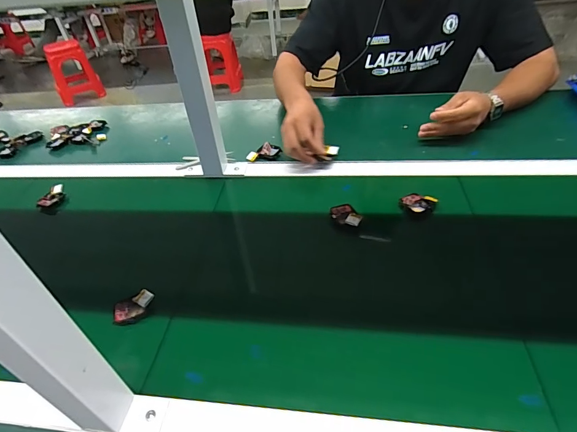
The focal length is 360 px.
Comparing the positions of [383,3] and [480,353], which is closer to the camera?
[480,353]

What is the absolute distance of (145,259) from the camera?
2.439 feet

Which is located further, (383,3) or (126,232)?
(383,3)

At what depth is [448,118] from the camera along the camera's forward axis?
66.7 centimetres

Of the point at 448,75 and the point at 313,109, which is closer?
the point at 313,109

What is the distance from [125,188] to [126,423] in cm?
45.7

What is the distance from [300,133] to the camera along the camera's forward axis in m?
0.63

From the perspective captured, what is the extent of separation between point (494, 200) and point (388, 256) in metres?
0.19

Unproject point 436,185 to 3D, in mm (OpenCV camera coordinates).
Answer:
(249, -51, 626)

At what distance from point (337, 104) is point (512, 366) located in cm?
79.3

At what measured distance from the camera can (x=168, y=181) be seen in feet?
2.29

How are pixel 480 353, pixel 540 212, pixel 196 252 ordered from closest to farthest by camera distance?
1. pixel 480 353
2. pixel 540 212
3. pixel 196 252

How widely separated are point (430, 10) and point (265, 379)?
0.84 metres

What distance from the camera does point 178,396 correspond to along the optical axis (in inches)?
14.98

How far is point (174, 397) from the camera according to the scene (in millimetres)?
377

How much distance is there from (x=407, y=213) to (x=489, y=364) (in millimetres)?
234

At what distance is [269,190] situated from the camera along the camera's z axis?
694 millimetres

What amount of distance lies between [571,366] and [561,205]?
0.27 metres

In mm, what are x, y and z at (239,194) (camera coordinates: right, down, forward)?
(-94, -42, 694)

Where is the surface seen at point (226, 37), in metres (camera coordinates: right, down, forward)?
(-0.446, -1.273, 2.567)

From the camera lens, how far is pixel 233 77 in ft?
8.97

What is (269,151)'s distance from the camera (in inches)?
27.75

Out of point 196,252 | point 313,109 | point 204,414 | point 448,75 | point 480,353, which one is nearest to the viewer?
point 204,414
